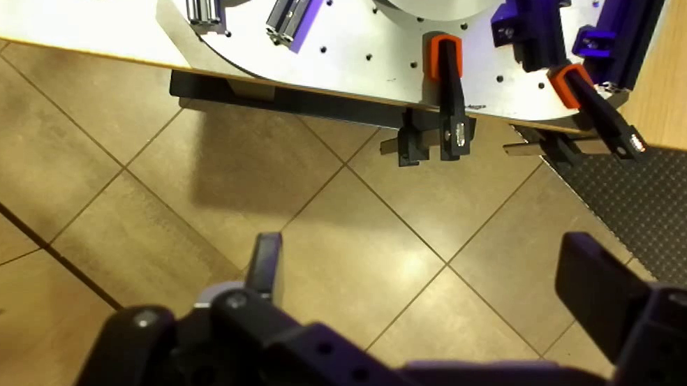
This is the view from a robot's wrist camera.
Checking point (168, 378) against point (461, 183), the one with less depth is point (168, 378).
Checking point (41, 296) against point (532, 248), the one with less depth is point (41, 296).
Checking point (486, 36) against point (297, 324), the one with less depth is point (297, 324).
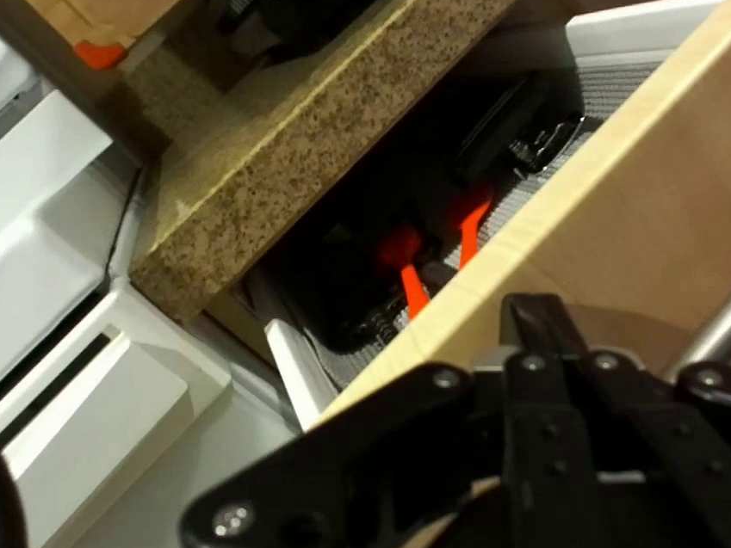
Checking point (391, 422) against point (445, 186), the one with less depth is point (391, 422).
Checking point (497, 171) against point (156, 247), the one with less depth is point (156, 247).
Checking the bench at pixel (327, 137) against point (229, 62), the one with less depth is the bench at pixel (327, 137).
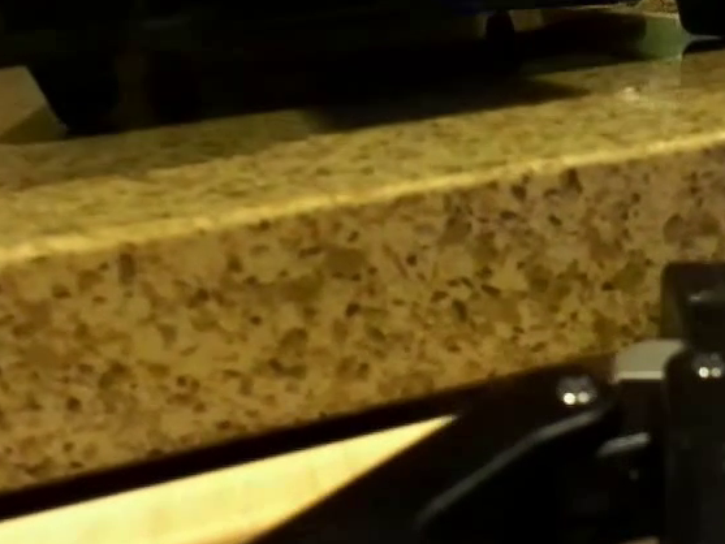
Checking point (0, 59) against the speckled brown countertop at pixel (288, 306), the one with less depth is the speckled brown countertop at pixel (288, 306).
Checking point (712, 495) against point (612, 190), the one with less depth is point (712, 495).
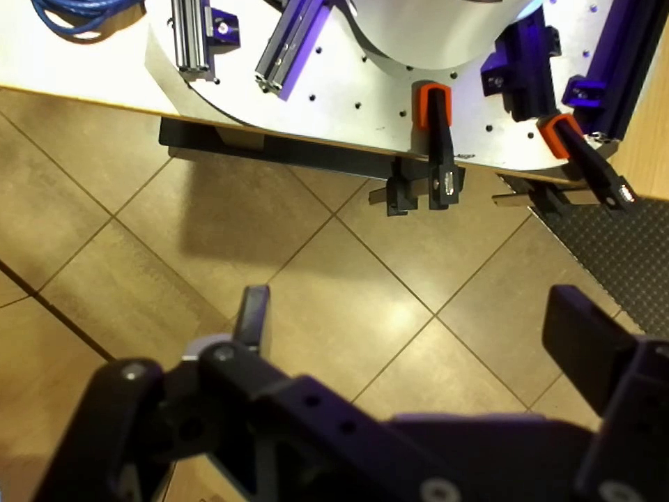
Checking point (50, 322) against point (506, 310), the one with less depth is point (50, 322).
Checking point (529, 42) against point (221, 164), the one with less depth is point (529, 42).
